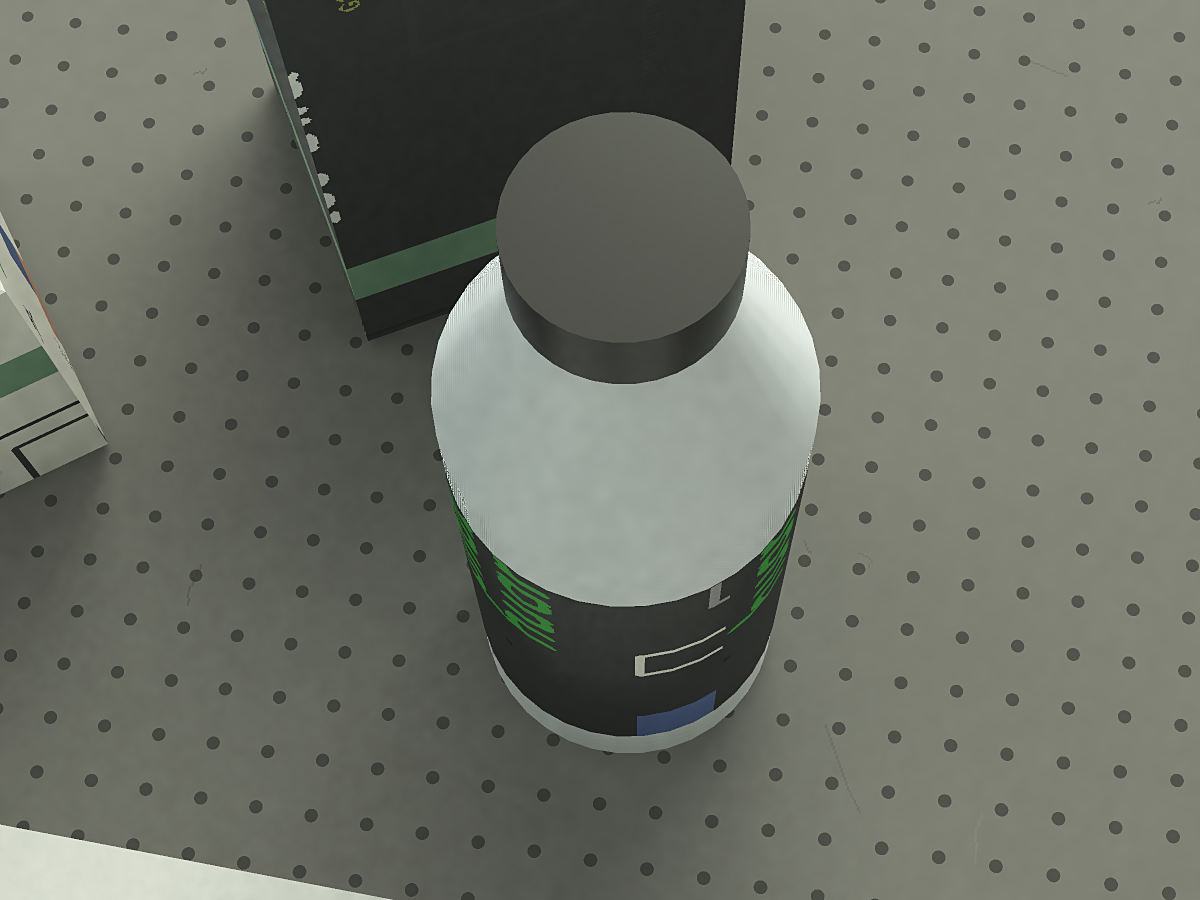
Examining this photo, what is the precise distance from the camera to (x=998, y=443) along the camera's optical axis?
1.390ft

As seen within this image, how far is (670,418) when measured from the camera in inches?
10.71

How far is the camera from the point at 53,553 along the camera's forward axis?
16.50 inches

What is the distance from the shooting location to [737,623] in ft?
1.118

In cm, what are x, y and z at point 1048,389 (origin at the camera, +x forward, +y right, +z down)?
(42.7, 8.9, -1.2)

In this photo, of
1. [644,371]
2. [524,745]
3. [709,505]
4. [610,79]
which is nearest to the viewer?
[644,371]

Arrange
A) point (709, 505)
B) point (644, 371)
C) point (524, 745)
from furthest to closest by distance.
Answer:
point (524, 745) → point (709, 505) → point (644, 371)

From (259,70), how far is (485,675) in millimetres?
140

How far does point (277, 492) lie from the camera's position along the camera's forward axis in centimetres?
42.3

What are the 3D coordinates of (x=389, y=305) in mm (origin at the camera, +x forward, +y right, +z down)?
(421, -41, -28)

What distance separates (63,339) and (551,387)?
7.61 inches

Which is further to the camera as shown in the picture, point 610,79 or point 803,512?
point 803,512

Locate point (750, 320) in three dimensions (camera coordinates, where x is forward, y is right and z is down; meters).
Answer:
(0.277, 0.019, -0.017)

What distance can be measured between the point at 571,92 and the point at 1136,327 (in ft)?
0.437

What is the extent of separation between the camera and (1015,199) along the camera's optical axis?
0.442 meters

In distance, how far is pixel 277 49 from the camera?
0.337 m

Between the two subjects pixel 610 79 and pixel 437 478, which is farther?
pixel 437 478

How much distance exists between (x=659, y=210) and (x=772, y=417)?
0.043m

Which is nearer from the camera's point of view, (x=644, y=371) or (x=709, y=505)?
(x=644, y=371)

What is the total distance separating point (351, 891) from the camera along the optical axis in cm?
39.6

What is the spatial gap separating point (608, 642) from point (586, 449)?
2.35 inches

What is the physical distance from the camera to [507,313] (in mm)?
275

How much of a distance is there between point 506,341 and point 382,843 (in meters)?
0.154
